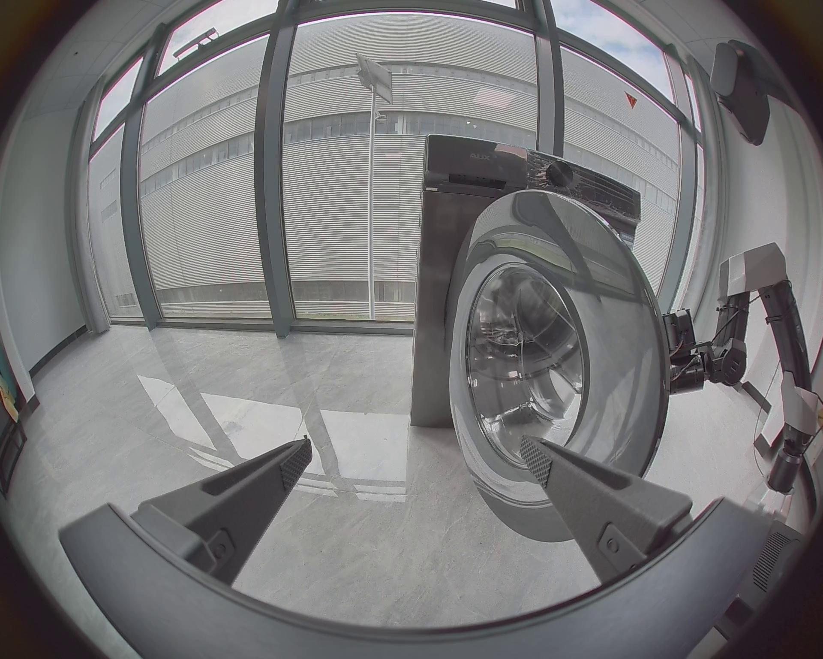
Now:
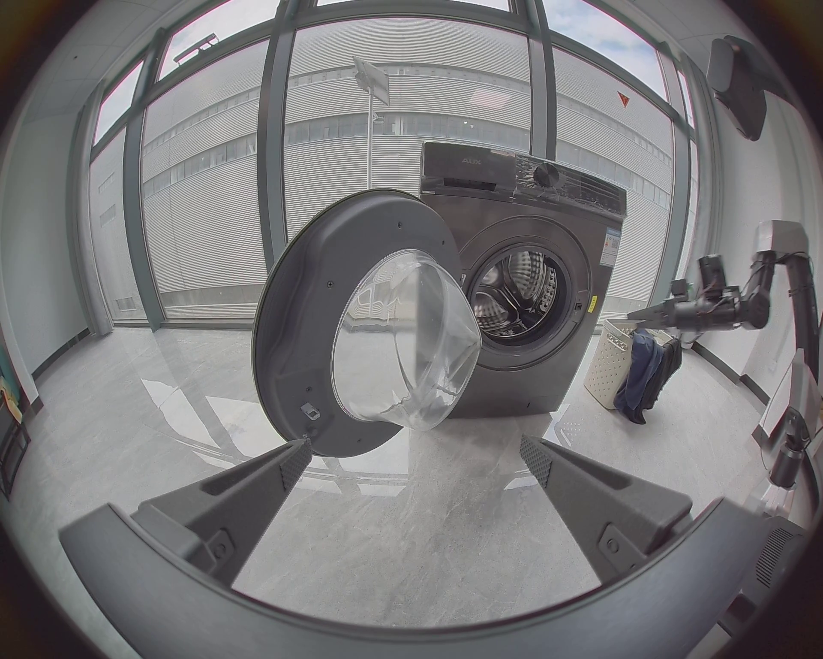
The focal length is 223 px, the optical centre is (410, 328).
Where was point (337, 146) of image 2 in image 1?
[339, 143]
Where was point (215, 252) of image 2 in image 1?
[213, 251]
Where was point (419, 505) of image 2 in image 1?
[417, 520]
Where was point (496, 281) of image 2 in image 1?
[501, 287]
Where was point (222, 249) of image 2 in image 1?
[219, 248]
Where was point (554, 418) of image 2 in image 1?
[556, 424]
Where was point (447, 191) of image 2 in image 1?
[452, 188]
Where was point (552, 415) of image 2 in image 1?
[555, 422]
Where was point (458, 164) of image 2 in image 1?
[465, 160]
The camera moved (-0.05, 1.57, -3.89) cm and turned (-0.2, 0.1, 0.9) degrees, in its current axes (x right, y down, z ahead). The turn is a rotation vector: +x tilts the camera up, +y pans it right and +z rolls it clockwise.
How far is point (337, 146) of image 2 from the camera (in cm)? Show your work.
Match in image 1: (339, 143)
Lens distortion: too large to triangulate
Depth ≈ 97.7 cm
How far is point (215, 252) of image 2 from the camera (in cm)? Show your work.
Match in image 1: (213, 251)
Lens distortion: too large to triangulate
Depth ≈ 117.4 cm
